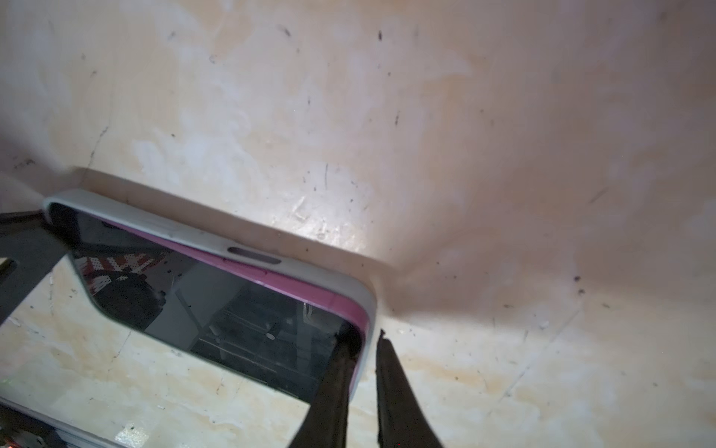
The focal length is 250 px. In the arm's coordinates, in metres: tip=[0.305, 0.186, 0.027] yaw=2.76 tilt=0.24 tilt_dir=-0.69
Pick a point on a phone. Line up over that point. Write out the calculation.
Phone: pixel (254, 310)
Spot straight below the gripper: (361, 354)
Error right in the picture ~ -0.049 m
Error up in the picture ~ 0.006 m
Picture right, in the arm's axes = (cos(yaw), sin(yaw)) = (cos(2.76), sin(2.76)) = (-0.928, 0.372)
Picture up, in the arm's axes = (-sin(yaw), cos(yaw)) = (-0.372, -0.928)
Move = error right * picture right + error up * picture up = -0.049 * (-0.928, 0.372) + 0.006 * (-0.372, -0.928) = (0.043, -0.024) m
Target = tip + move = (0.305, 0.186) + (0.043, -0.024) = (0.348, 0.162) m
Distance to move = sqrt(0.043**2 + (-0.024)**2) = 0.049 m
Lined up before moving (within 0.02 m)? 0.049 >= 0.02, so no
